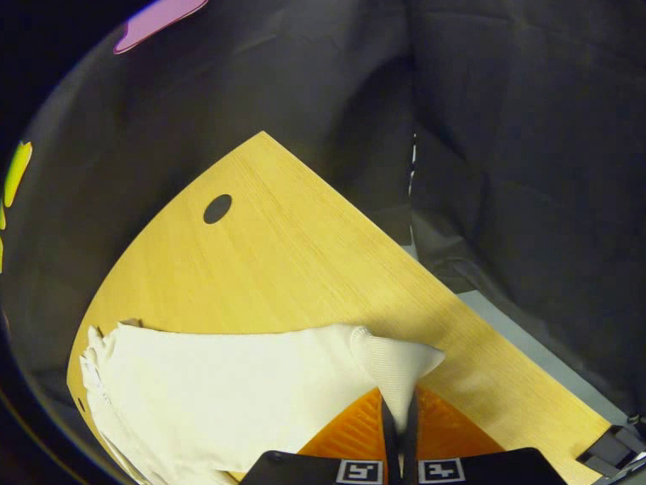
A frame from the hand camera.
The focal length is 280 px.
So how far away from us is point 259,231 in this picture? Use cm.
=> Its depth is about 36 centimeters.
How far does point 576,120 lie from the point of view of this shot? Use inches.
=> Looks like 9 inches.
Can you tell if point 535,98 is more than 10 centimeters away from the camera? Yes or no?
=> Yes
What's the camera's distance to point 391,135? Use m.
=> Looks like 0.68 meters.
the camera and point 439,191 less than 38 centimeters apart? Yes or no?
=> No
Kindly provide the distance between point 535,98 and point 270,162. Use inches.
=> About 18 inches, straight-line.
